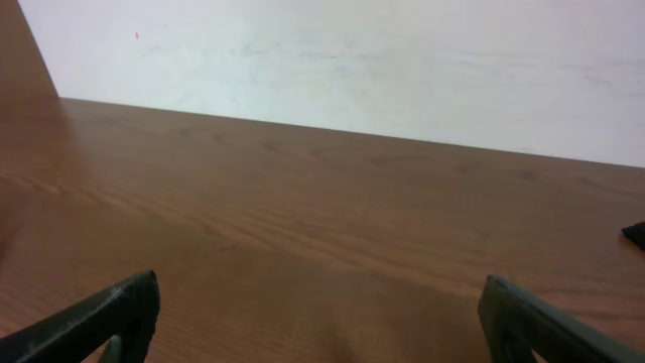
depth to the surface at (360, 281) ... 12 in.
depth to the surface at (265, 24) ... 24 in.
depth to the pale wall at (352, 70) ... 23 in.
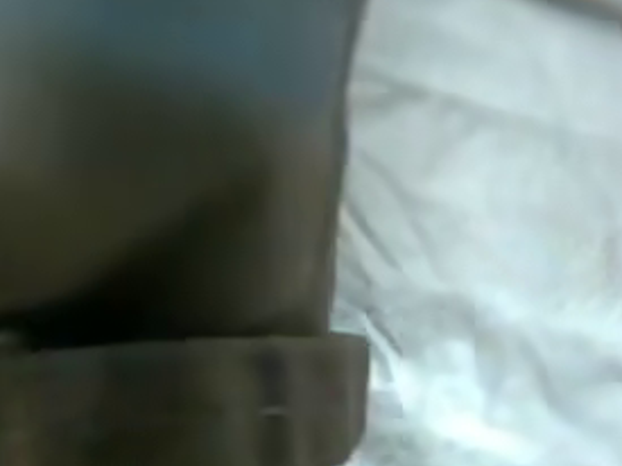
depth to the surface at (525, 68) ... 13 in.
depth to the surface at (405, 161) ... 13 in.
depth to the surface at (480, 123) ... 13 in.
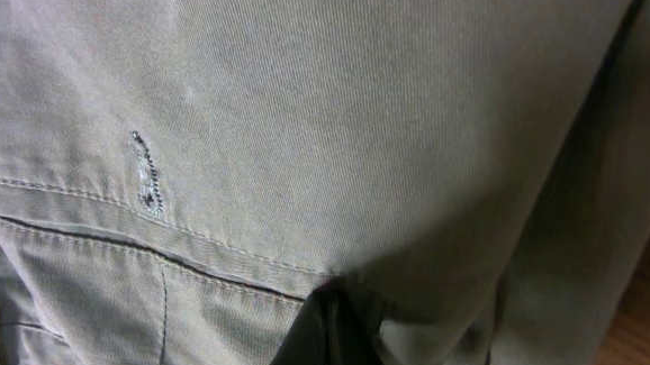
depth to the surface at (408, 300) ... 3 in.
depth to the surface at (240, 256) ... 4 in.
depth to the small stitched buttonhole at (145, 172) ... 4 in.
